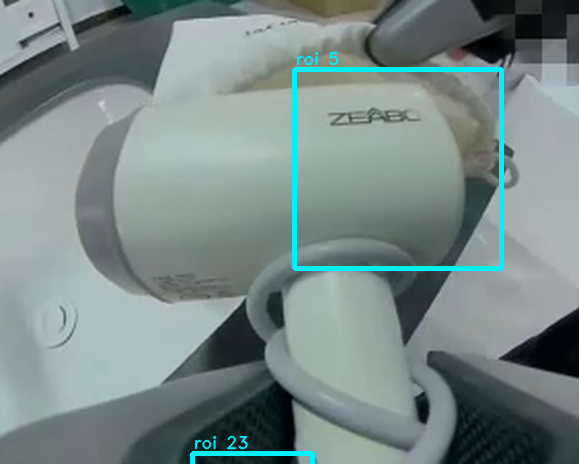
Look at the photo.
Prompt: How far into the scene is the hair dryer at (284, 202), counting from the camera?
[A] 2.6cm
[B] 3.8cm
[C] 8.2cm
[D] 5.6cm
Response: [C]

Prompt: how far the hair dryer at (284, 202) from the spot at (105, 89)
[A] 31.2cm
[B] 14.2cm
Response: [A]

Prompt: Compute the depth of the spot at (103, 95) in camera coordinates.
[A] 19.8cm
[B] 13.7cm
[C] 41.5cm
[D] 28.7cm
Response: [D]

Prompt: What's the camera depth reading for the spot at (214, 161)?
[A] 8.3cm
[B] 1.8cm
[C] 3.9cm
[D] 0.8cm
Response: [A]

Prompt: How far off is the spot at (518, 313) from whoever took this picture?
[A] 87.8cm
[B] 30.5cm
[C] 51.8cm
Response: [A]

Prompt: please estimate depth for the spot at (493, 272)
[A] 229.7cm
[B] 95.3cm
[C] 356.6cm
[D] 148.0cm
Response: [B]

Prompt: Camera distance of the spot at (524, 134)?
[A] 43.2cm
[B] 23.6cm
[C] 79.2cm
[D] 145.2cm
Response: [C]

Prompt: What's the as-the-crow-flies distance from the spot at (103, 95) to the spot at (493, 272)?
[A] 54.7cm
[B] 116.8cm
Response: [B]

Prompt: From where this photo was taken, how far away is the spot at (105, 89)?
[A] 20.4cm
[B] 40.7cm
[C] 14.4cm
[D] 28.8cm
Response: [D]

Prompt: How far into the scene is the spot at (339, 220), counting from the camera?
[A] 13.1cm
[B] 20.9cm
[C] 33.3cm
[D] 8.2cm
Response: [D]

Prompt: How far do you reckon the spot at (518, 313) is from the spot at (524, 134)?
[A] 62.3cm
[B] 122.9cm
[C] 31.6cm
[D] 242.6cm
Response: [A]

